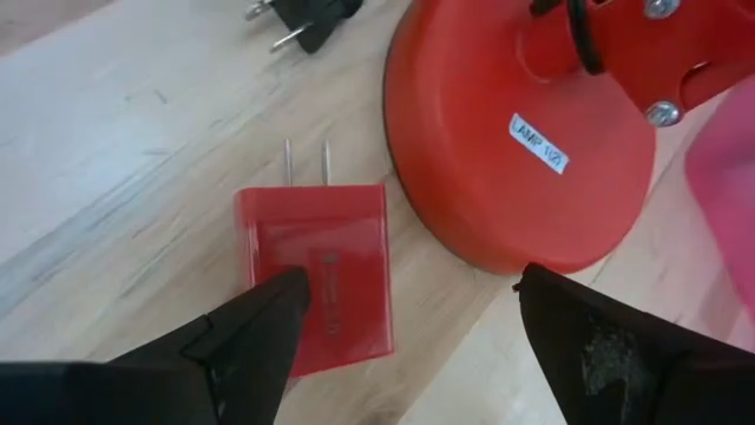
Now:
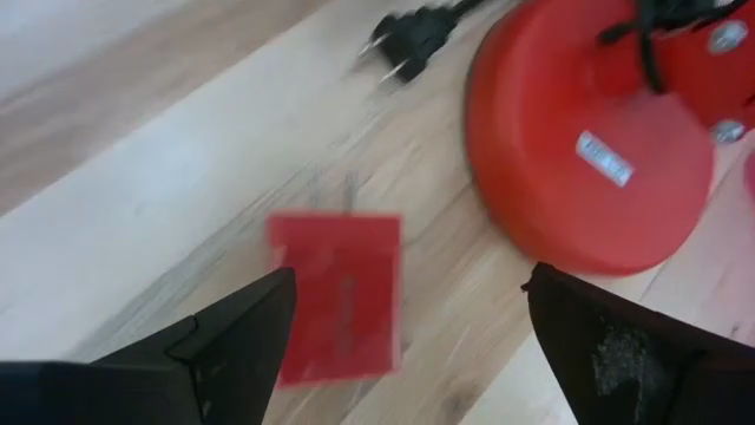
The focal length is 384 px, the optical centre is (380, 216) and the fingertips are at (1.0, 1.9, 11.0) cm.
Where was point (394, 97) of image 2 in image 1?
[299, 68]
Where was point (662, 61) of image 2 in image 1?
[597, 32]
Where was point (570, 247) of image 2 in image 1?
[506, 243]
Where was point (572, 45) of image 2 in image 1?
[502, 16]
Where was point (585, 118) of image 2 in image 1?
[516, 100]
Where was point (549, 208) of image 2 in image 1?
[477, 199]
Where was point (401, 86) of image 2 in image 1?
[307, 56]
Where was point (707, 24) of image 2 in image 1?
out of view
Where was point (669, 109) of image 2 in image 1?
[605, 90]
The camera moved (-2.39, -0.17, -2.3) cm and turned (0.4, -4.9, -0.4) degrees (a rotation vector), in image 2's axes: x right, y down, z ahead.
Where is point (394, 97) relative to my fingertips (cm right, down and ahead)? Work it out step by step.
In image 1: (299, 68)
Lens distortion: small
With the camera's turn undone = (299, 68) rotated by (-0.4, 4.9, 0.4) degrees = (334, 73)
Parallax in x = 334 - 394 = -60 px
Pixels from centre = 334 - 380 = -46 px
Depth = (focal length · move right - pixels from centre · move ahead) / parallax = (384 · (-2.39) - (-46) · (-2.3)) / (-60) = (-917.76 - 105.8) / (-60) = -1023.56 / (-60) = 17.1 cm
Right of the camera = (x - centre x) · depth / focal length = (394 - 380) · 17.1 / 384 = 0.6 cm
Down from the camera = (y - centre y) · depth / focal length = (97 - 216) · 17.1 / 384 = -5.3 cm
From the fingertips = (right, down, depth) - fingertips = (0.6, -5.3, 17.1) - (1.0, 1.9, 11.0) = (-0.4, -7.2, 6.1) cm
Would closing now pinch that exact spot? no
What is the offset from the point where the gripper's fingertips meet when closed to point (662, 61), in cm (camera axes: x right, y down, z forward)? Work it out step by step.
In image 1: (597, 32)
Lens distortion: small
With the camera's turn undone = (597, 32) rotated by (-0.4, 4.9, 0.4) degrees = (643, 27)
Parallax in y = 27 - 61 = -34 px
Pixels from centre = 27 - 216 = -189 px
Depth = (focal length · move down - pixels from centre · move ahead) / parallax = (384 · (-0.17) - (-189) · (-2.3)) / (-34) = (-65.28 - 434.7) / (-34) = -499.98 / (-34) = 14.7 cm
Right of the camera ≈ 11.0 cm
Down from the camera ≈ -6.0 cm
From the fingertips = (right, down, depth) - fingertips = (11.0, -6.0, 14.7) - (1.0, 1.9, 11.0) = (10.0, -7.9, 3.7) cm
Would closing now pinch that exact spot? no
